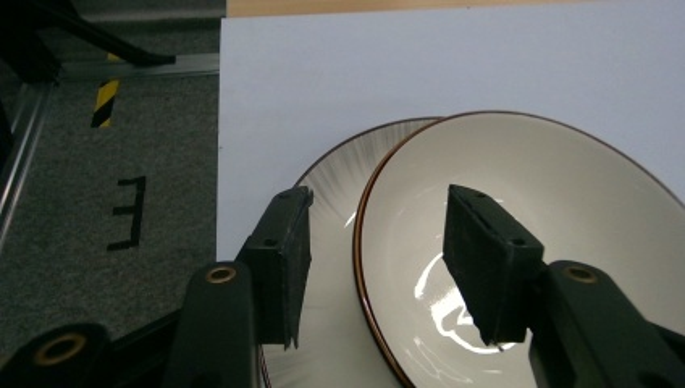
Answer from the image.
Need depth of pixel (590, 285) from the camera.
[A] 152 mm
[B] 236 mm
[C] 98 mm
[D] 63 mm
D
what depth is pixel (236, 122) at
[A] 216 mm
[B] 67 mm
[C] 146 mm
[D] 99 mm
A
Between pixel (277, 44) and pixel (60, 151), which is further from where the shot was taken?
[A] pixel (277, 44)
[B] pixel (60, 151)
B
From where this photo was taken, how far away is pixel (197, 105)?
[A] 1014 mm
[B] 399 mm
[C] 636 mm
A
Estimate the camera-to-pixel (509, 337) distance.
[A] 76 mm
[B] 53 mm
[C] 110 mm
A
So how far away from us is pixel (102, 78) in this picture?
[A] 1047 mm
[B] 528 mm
A
